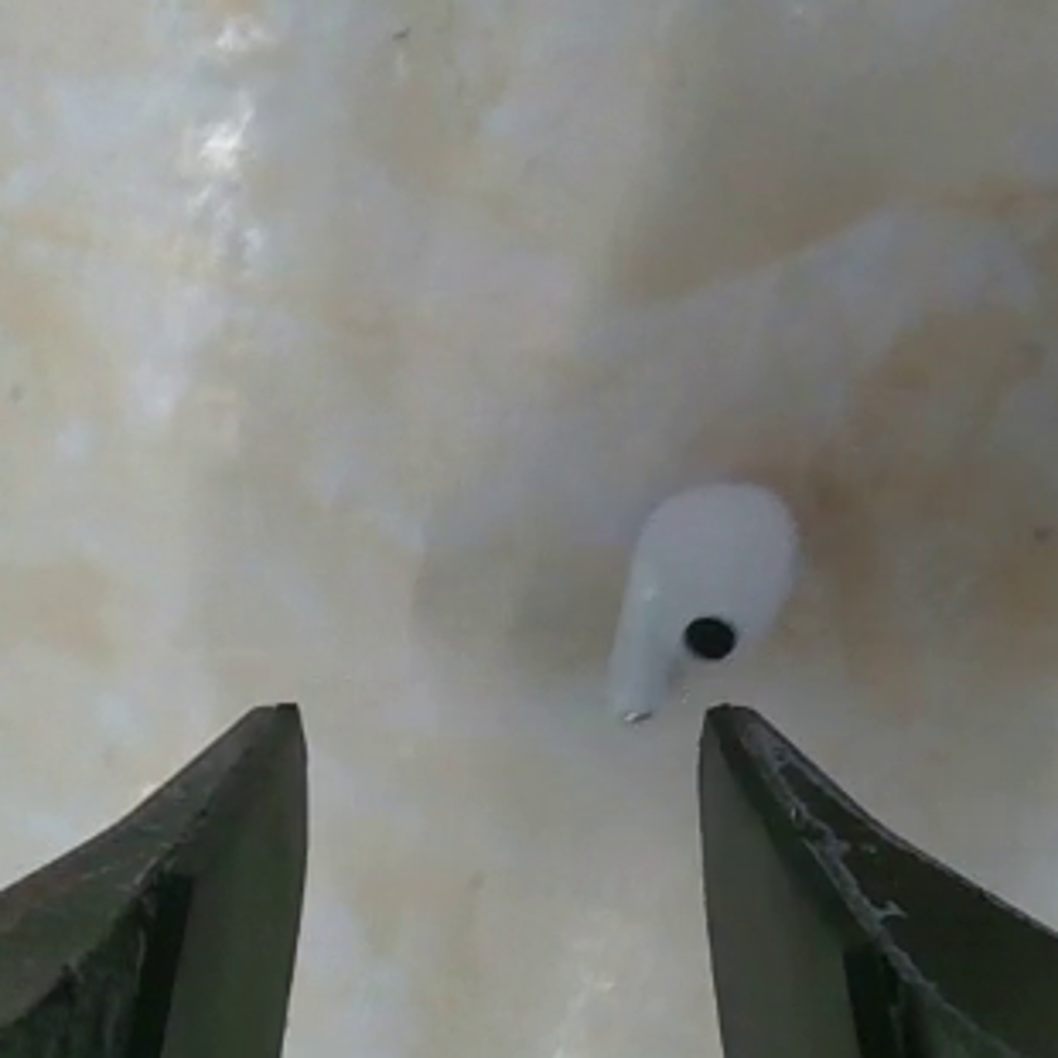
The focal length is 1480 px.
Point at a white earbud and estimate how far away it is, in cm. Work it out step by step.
Location: (704, 578)
Edge pixels: (626, 590), (777, 620)
Size in pixels = sqrt((777 - 626)^2 + (620 - 590)^2) = 154 px
Real size: about 1.6 cm
Depth = focal length * real size / size in pixels = 1480 * 1.6 / 154 = 15.4 cm
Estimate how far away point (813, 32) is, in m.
0.13
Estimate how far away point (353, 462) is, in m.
0.17
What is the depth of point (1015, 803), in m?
0.15
